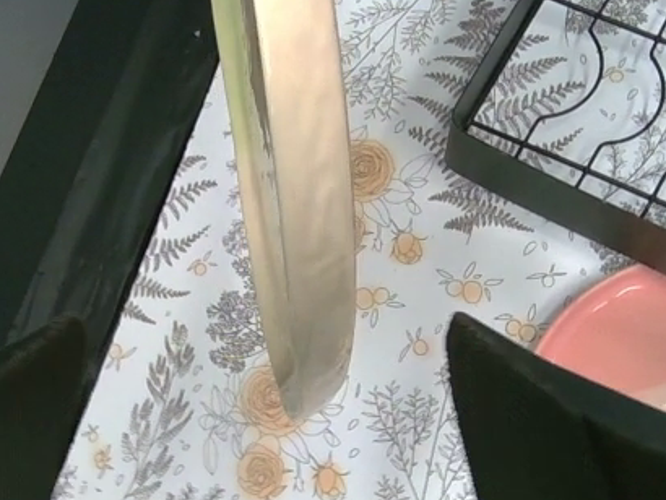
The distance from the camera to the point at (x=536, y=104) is 0.394 m.
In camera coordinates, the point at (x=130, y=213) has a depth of 0.405 m.
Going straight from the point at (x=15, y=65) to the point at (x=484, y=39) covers 0.327 m.
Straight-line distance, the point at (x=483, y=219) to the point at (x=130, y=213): 0.219 m.
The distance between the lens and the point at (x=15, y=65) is 0.442 m.
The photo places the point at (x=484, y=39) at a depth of 0.407 m.
